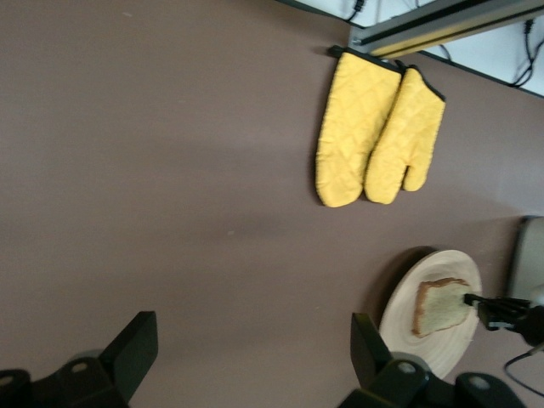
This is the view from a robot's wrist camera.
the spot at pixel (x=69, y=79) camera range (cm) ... 33.8
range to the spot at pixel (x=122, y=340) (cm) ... 12.2
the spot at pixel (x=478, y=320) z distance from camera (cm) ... 78.6
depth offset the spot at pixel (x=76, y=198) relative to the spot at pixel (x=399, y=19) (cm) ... -7.3
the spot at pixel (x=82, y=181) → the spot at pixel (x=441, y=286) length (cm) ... 66.1
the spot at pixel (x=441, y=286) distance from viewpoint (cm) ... 67.0
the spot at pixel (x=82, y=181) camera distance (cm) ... 35.9
